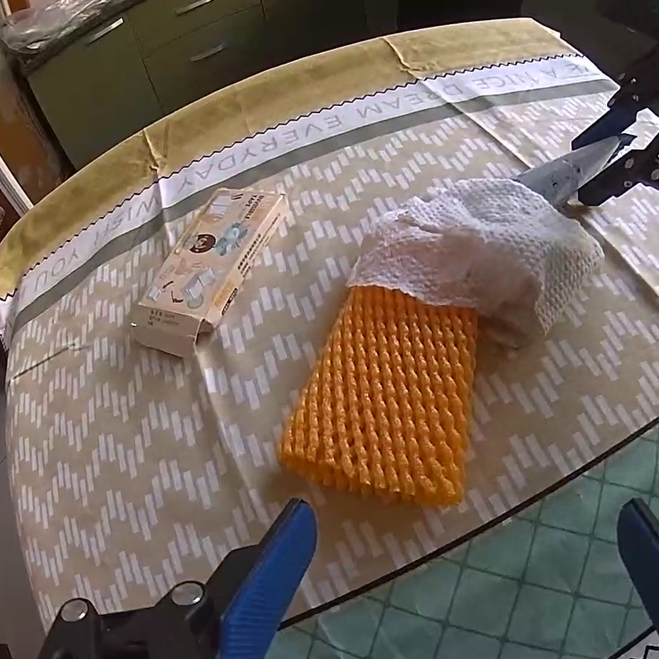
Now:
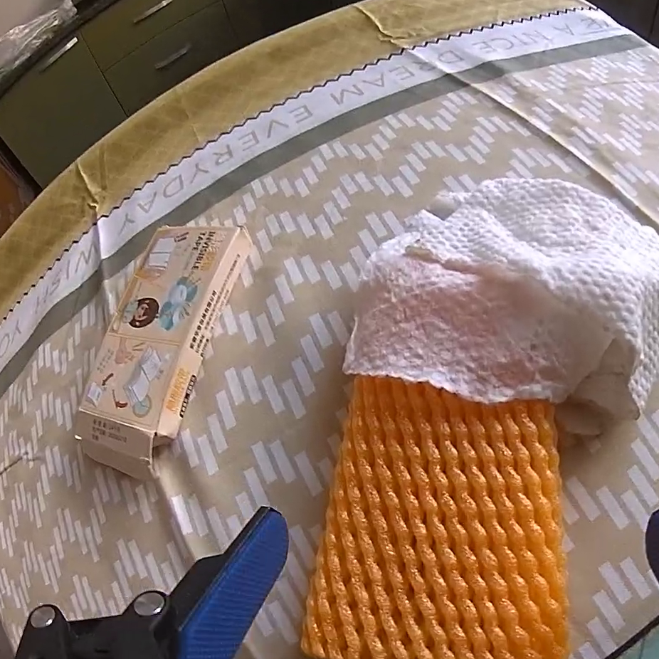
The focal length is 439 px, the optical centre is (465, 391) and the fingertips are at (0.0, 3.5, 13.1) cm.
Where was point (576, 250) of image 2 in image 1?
[510, 224]
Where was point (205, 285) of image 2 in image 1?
[253, 230]
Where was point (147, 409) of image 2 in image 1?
[199, 304]
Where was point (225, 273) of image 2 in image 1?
[268, 225]
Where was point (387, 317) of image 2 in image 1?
[380, 254]
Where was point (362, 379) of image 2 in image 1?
[357, 287]
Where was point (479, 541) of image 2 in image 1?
[412, 382]
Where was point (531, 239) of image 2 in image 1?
[482, 217]
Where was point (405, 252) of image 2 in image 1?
[397, 218]
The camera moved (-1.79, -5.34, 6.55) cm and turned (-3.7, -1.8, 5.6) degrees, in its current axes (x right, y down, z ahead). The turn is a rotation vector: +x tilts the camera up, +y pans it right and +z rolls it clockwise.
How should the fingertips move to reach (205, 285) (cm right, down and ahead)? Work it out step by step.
In image 1: (253, 230)
Lens distortion: too large to triangulate
Depth: about 15.9 cm
Right of the camera: about -11.1 cm
Down from the camera: about -4.5 cm
From the fingertips = (right, down, depth) - fingertips = (-11.1, -4.5, 15.9) - (0.0, 3.5, 13.1) = (-11.1, -8.0, 2.8) cm
Between the fingers? no
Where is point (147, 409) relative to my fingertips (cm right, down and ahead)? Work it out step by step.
In image 1: (199, 304)
Lens distortion: too large to triangulate
Depth: about 13.9 cm
Right of the camera: about -12.5 cm
Down from the camera: about 0.7 cm
From the fingertips = (right, down, depth) - fingertips = (-12.5, 0.7, 13.9) - (0.0, 3.5, 13.1) = (-12.5, -2.8, 0.8) cm
Between the fingers? no
